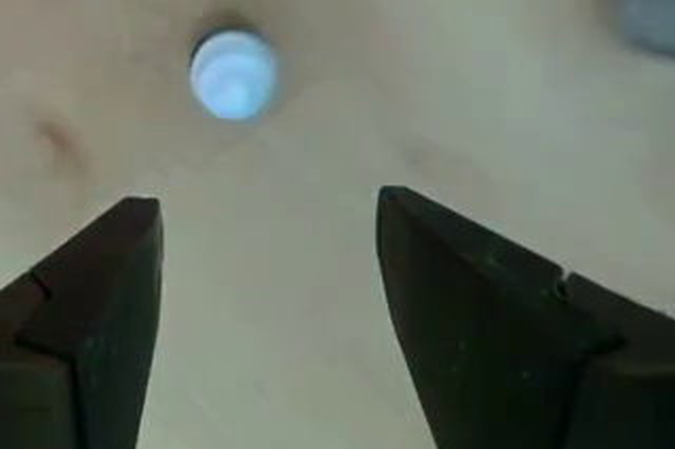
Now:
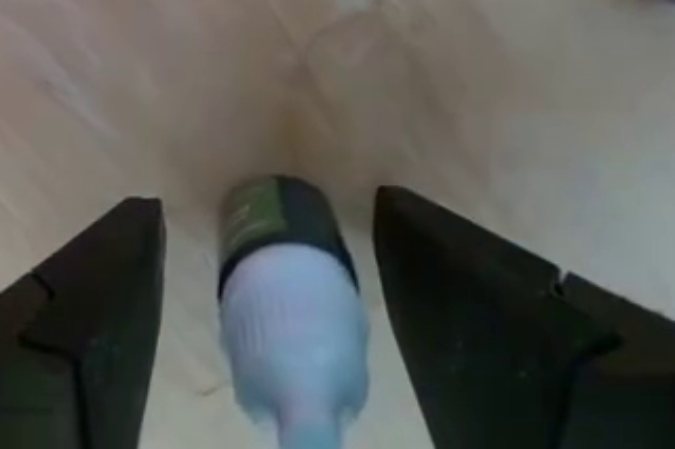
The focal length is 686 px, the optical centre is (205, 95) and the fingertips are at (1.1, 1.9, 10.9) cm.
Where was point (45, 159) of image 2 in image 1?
[80, 22]
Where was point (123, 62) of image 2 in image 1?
out of view
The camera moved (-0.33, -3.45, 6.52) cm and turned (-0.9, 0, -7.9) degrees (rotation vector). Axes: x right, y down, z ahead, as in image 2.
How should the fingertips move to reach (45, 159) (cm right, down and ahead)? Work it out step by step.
In image 1: (80, 22)
Lens distortion: small
With the camera's turn undone = (80, 22) rotated by (0.9, 0, 7.9) degrees = (92, -5)
Shift in y = -5 − 159 = -164 px
Pixels from centre = -5 − 95 = -100 px
Depth = (focal length × move down − pixels from centre × move ahead) ÷ shift = (686 × (-3.45) − (-100) × 6.52) ÷ (-164) = (-2366.7 − (-652)) ÷ (-164) = -1714.7 ÷ (-164) = 10.5 cm
Right of the camera = (x − centre x) × depth ÷ focal length = (45 − 205) × 10.5 ÷ 686 = -2.4 cm
Down from the camera = (y − centre y) × depth ÷ focal length = (159 − 95) × 10.5 ÷ 686 = 1.0 cm
From the fingertips = (right, down, depth) − fingertips = (-2.4, 1.0, 10.5) − (1.1, 1.9, 10.9) = (-3.5, -0.9, -0.4) cm
Between the fingers? maybe
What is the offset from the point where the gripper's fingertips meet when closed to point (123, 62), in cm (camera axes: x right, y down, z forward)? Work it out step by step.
In image 1: out of view, so can't triangulate
Depth ≈ 10.3 cm
Right of the camera = (x − centre x) × depth ÷ focal length = (123 − 205) × 10.3 ÷ 686 = -1.2 cm
Down from the camera = (y − centre y) × depth ÷ focal length = (62 − 95) × 10.3 ÷ 686 = -0.5 cm
From the fingertips = (right, down, depth) − fingertips = (-1.2, -0.5, 10.3) − (1.1, 1.9, 10.9) = (-2.3, -2.4, -0.6) cm
Between the fingers? no
